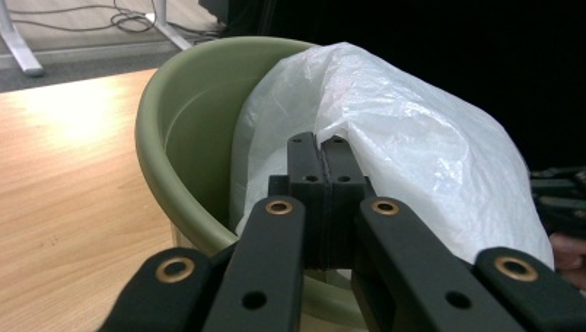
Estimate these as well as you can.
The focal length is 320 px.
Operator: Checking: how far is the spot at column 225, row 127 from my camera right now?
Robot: 24.8 centimetres.
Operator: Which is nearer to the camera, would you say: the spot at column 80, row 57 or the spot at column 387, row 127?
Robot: The spot at column 387, row 127.
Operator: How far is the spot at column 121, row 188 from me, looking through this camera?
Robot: 34.4 centimetres.
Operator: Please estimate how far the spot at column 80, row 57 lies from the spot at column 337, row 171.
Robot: 184.3 centimetres.
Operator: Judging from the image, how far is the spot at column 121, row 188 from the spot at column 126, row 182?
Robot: 0.9 centimetres.
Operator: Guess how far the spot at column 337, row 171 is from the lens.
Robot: 9.3 centimetres.
